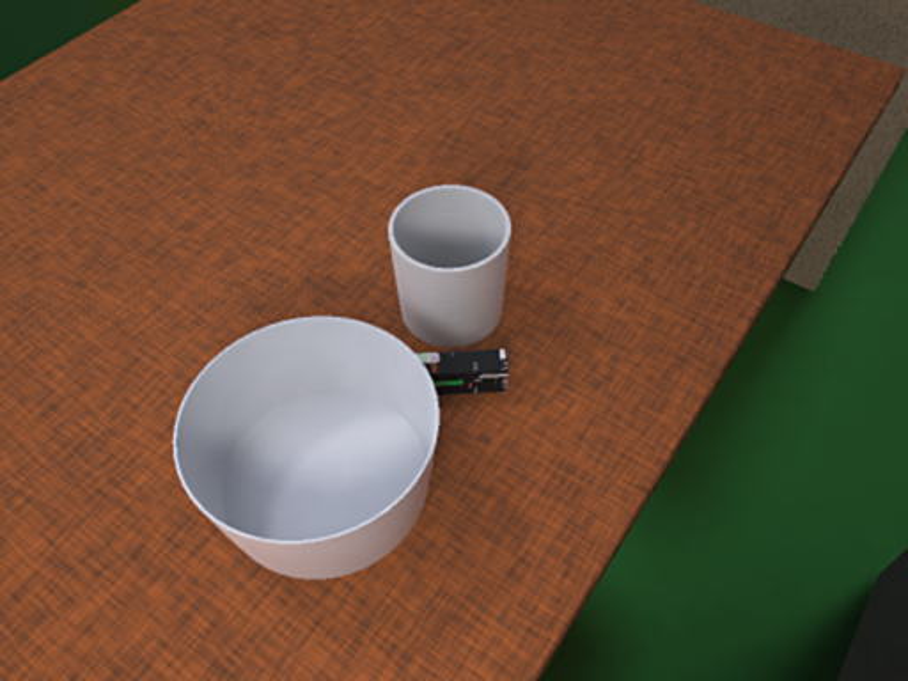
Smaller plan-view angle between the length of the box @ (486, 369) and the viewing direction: 88°
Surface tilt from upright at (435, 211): 2°
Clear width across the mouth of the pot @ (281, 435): 162 millimetres
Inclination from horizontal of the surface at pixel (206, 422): 83°
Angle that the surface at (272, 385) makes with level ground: 83°
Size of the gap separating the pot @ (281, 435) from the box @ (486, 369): 17 millimetres
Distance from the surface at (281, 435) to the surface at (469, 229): 218 millimetres
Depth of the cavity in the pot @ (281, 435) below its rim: 77 millimetres
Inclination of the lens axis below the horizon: 53°
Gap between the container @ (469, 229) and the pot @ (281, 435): 54 millimetres
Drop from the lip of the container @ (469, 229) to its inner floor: 86 millimetres
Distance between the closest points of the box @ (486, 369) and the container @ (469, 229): 24 millimetres
